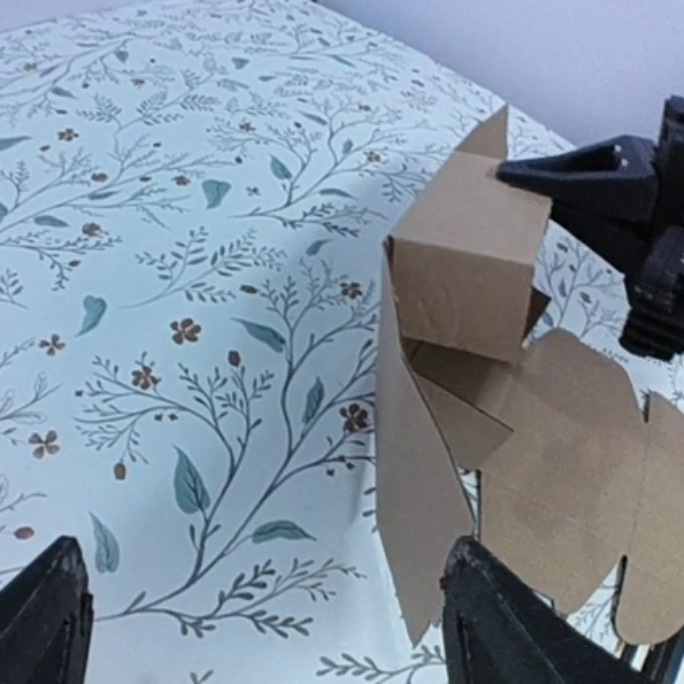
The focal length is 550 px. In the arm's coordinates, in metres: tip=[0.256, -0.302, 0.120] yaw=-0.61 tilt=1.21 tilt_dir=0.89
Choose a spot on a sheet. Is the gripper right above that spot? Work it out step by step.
Sheet: pixel (66, 255)
Spot straight below the gripper: (201, 646)
Gap right in the image ~ -0.094 m
Gap up in the image ~ 0.195 m
Image right, in the arm's axes = (cos(yaw), sin(yaw)) = (cos(-0.61), sin(-0.61)) = (0.820, -0.573)
Image up, in the arm's axes = (-sin(yaw), cos(yaw)) = (0.573, 0.820)
Move = gap right * image right + gap up * image up = -0.094 * (0.820, -0.573) + 0.195 * (0.573, 0.820) = (0.035, 0.214) m
Goal = tip + move = (0.256, -0.302) + (0.035, 0.214) = (0.291, -0.088) m
Length of the move = sqrt(0.035**2 + 0.214**2) = 0.217 m
Lined up (within 0.02 m)? 0.217 >= 0.02, so no
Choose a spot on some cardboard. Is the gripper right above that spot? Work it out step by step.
Cardboard: pixel (594, 481)
Spot straight below the gripper: (201, 646)
Gap right in the image ~ 0.211 m
Gap up in the image ~ 0.078 m
Image right, in the arm's axes = (cos(yaw), sin(yaw)) = (cos(-0.61), sin(-0.61)) = (0.820, -0.573)
Image up, in the arm's axes = (-sin(yaw), cos(yaw)) = (0.573, 0.820)
Move = gap right * image right + gap up * image up = 0.211 * (0.820, -0.573) + 0.078 * (0.573, 0.820) = (0.218, -0.057) m
Goal = tip + move = (0.256, -0.302) + (0.218, -0.057) = (0.474, -0.359) m
Length of the move = sqrt(0.218**2 + (-0.057)**2) = 0.225 m
Lined up (within 0.02 m)? 0.225 >= 0.02, so no
